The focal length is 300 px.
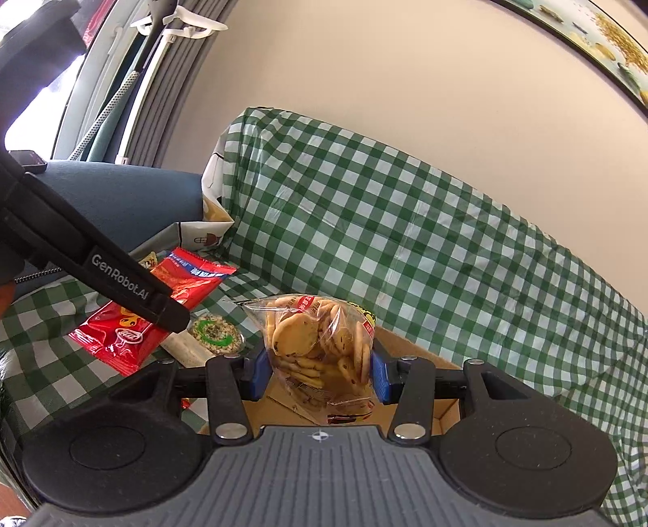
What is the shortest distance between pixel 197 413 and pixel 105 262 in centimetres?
28.7

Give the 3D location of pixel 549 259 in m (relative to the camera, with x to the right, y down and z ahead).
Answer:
(0.605, -0.033, 0.633)

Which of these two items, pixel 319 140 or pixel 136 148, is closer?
pixel 319 140

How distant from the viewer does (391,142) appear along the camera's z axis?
31.90 inches

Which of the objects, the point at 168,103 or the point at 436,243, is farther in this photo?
the point at 168,103

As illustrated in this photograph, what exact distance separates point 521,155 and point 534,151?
0.186 feet

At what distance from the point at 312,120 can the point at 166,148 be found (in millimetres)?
643

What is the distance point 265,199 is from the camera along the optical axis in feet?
2.213

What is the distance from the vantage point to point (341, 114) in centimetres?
83.5

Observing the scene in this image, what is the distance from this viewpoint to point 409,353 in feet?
1.411

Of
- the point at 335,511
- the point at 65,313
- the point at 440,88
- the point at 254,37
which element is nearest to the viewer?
the point at 335,511

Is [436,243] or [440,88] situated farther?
[440,88]

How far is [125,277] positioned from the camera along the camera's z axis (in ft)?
0.338

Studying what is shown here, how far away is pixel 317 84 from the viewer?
2.747 feet

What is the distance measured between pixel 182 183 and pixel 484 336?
790 millimetres

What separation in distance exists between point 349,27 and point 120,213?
911mm

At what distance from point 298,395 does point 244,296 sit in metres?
0.516

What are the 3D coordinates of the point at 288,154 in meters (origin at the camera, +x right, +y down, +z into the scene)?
(-0.077, -0.287, 0.705)

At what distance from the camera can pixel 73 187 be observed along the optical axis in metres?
0.334

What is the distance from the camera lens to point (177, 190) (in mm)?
590

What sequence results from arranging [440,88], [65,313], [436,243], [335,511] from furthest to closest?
[440,88], [436,243], [65,313], [335,511]

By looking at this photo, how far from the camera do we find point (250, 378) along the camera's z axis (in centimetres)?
9.4

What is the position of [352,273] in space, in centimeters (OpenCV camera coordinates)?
(7.2, 0.5, 67.4)
